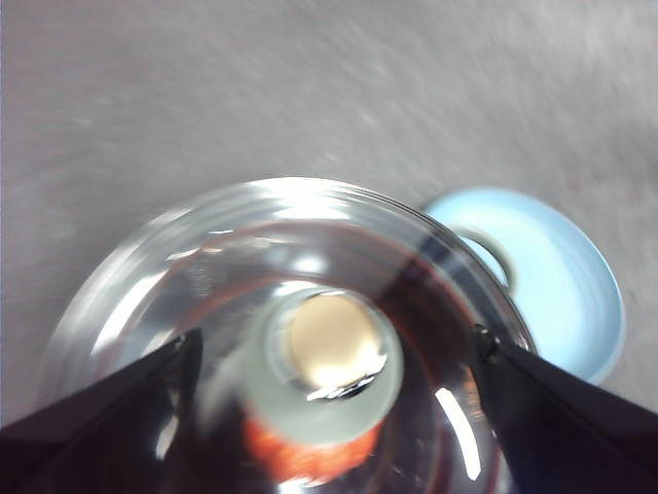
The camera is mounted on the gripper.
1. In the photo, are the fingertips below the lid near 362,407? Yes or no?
No
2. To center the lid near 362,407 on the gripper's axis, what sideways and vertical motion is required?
Right 1.1 centimeters, down 5.8 centimeters
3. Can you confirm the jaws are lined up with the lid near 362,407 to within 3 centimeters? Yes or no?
No
